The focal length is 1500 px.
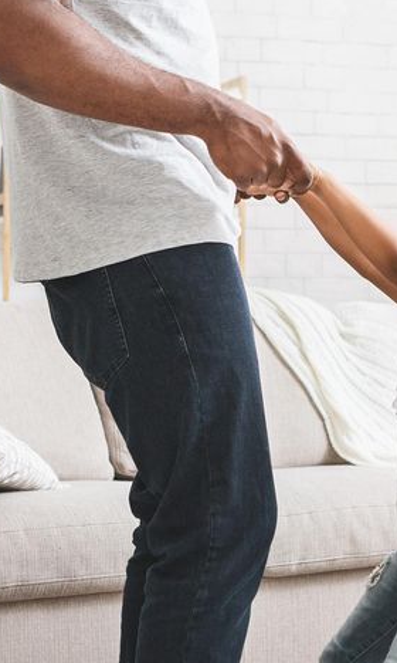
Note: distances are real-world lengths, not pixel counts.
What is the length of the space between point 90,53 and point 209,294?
0.96 ft

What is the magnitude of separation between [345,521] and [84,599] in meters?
0.51

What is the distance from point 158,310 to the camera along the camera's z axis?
5.18 feet

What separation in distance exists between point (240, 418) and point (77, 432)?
1579 mm

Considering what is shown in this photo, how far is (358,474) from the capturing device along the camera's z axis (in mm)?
2930

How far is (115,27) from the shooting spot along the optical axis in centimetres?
159

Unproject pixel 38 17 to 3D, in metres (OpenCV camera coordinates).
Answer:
(-0.15, -0.30, 1.45)

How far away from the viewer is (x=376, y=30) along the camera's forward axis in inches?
176

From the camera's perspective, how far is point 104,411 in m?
3.25

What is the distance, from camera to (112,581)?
255 cm

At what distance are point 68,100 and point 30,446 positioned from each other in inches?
66.5

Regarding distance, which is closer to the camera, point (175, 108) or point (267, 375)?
point (175, 108)

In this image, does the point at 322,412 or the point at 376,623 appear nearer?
the point at 376,623

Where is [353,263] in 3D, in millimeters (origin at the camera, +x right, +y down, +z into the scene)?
(202, -89, 1950)

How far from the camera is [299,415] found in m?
3.38

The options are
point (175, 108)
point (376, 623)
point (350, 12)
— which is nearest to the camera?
point (175, 108)

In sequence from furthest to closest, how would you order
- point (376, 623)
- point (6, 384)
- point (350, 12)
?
point (350, 12) → point (6, 384) → point (376, 623)

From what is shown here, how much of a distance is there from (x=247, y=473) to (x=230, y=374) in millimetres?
111

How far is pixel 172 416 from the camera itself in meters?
1.59

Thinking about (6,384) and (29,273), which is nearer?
(29,273)

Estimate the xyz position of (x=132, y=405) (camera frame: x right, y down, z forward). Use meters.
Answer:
(-0.07, 0.08, 1.61)

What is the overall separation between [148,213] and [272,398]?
1.84 meters

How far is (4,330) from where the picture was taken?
3.28 metres
